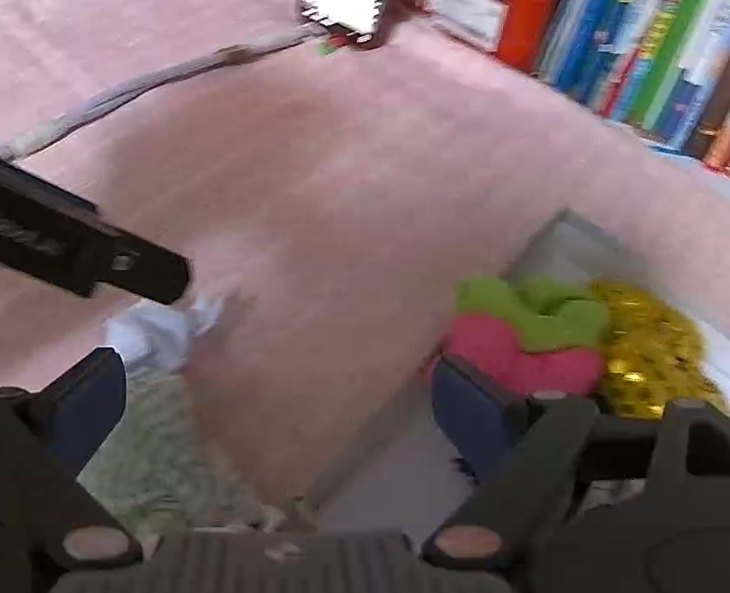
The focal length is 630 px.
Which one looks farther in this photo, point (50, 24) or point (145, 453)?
point (50, 24)

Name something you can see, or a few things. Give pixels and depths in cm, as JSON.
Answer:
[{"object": "tissue", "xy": [164, 325], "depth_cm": 28.4}]

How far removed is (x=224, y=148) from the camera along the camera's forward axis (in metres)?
0.383

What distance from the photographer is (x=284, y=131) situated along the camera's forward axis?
401 millimetres

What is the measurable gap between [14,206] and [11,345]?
16.7cm

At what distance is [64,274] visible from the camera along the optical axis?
0.535ft

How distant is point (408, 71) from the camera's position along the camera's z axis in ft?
1.525

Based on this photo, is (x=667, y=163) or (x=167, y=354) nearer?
(x=167, y=354)

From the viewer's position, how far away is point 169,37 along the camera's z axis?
1.466 feet

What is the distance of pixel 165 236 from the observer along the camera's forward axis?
33.5 cm

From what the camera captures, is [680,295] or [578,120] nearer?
[680,295]

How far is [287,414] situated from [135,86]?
25.3 cm

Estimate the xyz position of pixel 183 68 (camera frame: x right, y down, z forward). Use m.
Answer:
(-0.126, -0.159, 0.415)

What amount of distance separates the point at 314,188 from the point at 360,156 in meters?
0.044

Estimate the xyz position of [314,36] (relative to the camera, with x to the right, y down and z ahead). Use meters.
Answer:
(-0.037, -0.206, 0.476)

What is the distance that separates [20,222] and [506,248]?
0.282 metres

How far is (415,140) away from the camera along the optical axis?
0.416m

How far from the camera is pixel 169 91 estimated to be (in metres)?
0.406
